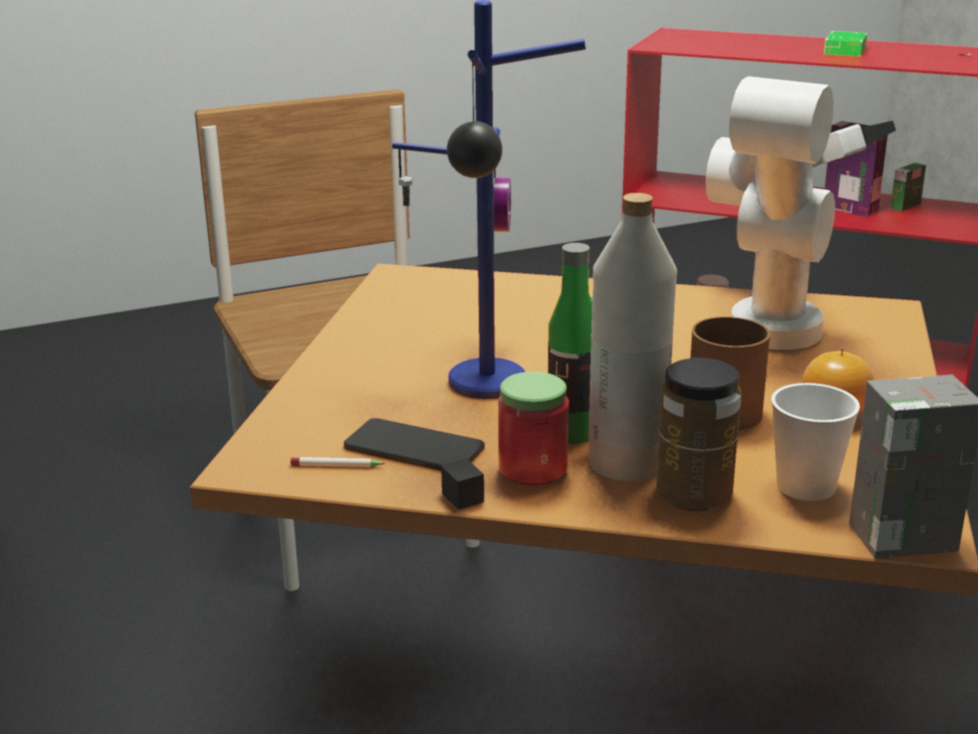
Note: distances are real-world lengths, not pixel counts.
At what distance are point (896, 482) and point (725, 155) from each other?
73.9 cm

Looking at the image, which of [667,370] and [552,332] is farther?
[552,332]

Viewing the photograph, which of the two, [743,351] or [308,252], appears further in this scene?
[308,252]

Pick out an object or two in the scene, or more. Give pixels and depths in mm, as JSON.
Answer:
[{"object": "jar", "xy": [533, 428], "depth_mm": 1375}, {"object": "bolt", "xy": [406, 189], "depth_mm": 1541}]

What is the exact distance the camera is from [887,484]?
1238mm

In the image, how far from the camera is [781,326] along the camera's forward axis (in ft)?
5.62

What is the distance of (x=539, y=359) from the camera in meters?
1.71

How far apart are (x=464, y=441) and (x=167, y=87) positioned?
242.5 cm

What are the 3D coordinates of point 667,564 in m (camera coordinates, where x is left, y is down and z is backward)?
(-0.354, 0.393, -2.558)

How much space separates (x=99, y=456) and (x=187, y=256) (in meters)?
0.97

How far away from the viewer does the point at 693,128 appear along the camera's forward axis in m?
4.31

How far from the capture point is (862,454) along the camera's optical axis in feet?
4.22

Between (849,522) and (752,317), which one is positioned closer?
(849,522)

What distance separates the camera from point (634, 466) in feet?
4.63

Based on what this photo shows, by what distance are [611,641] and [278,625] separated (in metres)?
0.62

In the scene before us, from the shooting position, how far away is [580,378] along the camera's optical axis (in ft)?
4.79

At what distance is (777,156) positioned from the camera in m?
1.60

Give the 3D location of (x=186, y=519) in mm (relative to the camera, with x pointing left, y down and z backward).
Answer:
(642, 324, -2728)
